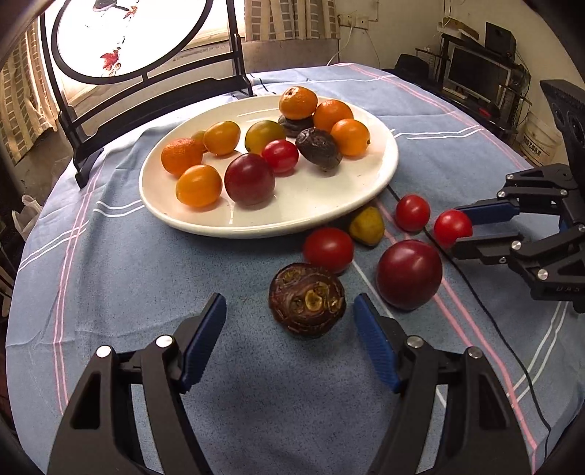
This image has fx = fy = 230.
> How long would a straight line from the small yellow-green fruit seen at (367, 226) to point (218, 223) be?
around 10.5 centimeters
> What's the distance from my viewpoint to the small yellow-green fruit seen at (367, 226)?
around 13.9 centimeters
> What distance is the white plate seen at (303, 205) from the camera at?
around 17.2 centimeters
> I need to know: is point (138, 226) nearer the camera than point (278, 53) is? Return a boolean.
true
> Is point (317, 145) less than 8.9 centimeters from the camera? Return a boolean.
false
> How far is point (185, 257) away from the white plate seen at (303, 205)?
around 9.9 centimeters
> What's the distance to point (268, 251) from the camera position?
around 15.5 centimeters
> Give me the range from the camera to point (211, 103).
around 37.8 centimeters
